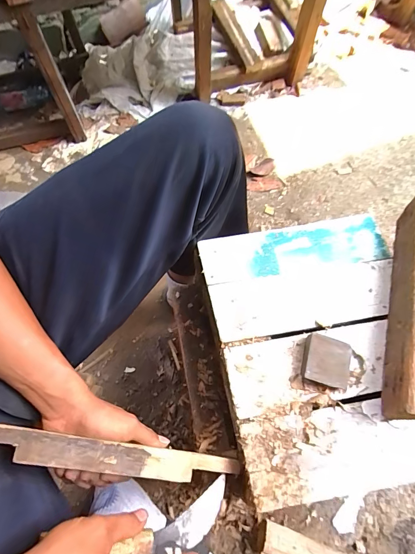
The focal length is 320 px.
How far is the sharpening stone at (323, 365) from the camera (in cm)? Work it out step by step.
Opposite edges: (331, 337), (322, 385)
Real size ≈ 5.9 cm
Size in the image = sqrt((331 - 322)^2 + (385 - 337)^2) = 49 px
Distance = focal length * real size / size in the image = 320 * 5.9 / 49 = 38.5 cm
